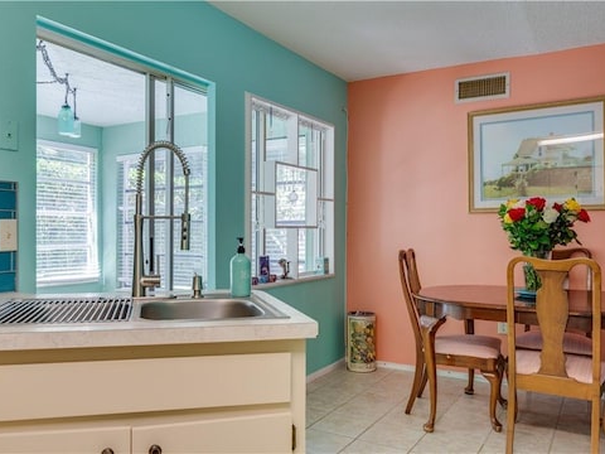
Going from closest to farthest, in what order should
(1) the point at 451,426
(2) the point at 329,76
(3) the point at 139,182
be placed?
(3) the point at 139,182, (1) the point at 451,426, (2) the point at 329,76

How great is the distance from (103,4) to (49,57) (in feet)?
3.69

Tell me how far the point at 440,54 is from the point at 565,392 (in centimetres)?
247

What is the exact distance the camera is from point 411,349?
163 inches

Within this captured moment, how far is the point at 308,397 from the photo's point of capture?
3424 millimetres

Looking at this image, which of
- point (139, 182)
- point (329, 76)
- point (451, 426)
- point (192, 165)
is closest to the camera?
point (139, 182)

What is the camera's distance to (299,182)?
3.84m

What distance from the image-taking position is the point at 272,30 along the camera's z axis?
129 inches

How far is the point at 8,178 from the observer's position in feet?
5.97

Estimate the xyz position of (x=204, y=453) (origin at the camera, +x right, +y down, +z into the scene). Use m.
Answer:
(-0.25, 0.59, 1.27)

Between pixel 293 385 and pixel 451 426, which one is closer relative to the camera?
pixel 293 385

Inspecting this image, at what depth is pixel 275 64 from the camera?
346 cm

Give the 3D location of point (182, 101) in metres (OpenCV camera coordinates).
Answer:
(-0.72, -0.75, 2.93)

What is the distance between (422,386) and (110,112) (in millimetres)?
3644

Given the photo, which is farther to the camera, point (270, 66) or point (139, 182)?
point (270, 66)

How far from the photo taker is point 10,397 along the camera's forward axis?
3.74 feet

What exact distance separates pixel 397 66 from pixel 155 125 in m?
2.17

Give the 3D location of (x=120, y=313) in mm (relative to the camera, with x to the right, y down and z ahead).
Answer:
(-542, 257, 1441)

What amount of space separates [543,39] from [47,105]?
4059 mm

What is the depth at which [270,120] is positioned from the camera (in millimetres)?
3567

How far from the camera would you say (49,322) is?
1.27 metres

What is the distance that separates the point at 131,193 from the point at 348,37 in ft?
8.46

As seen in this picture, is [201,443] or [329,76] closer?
[201,443]
